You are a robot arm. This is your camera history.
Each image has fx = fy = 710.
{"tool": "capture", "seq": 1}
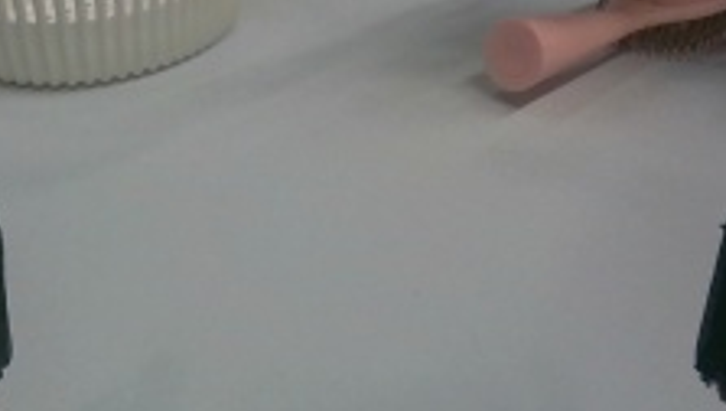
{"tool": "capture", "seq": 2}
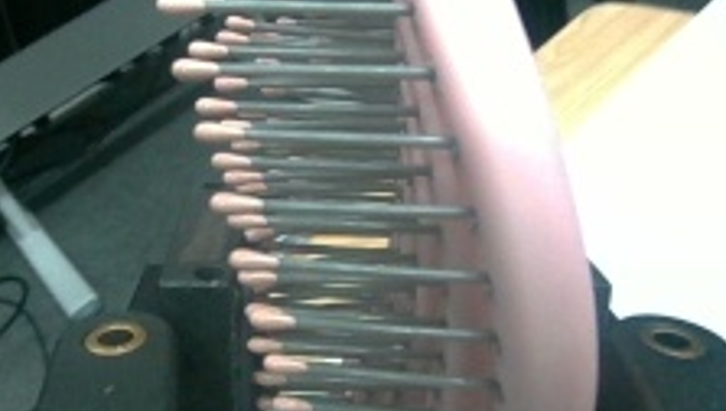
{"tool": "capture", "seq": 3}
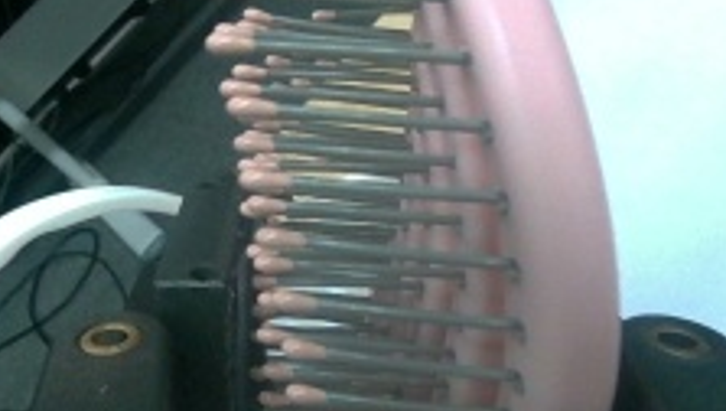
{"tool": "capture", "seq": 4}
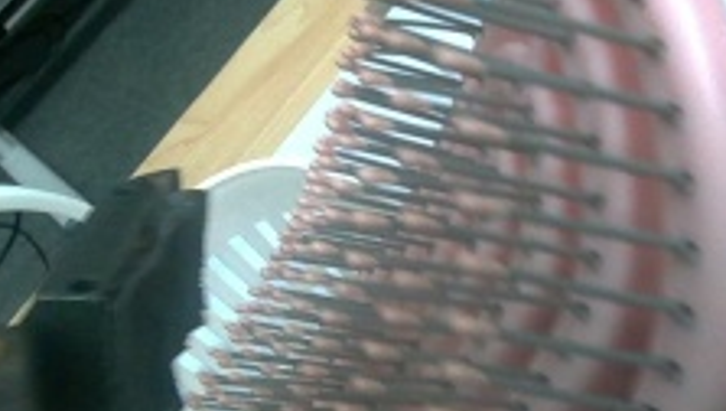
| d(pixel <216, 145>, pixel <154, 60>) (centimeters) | 129.1 |
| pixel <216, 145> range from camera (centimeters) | 36.1 |
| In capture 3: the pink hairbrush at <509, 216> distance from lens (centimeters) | 6.5 |
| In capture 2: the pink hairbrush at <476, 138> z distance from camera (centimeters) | 6.7 |
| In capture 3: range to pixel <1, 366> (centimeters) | 140.4 |
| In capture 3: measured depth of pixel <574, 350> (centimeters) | 6.5 |
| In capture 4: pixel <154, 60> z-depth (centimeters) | 155.4 |
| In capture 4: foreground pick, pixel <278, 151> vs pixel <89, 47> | pixel <278, 151> |
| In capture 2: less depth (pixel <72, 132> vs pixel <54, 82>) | pixel <54, 82> |
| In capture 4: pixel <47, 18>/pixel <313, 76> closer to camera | pixel <313, 76> |
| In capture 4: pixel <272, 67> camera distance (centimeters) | 37.8 |
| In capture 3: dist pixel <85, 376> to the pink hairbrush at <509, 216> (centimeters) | 4.2 |
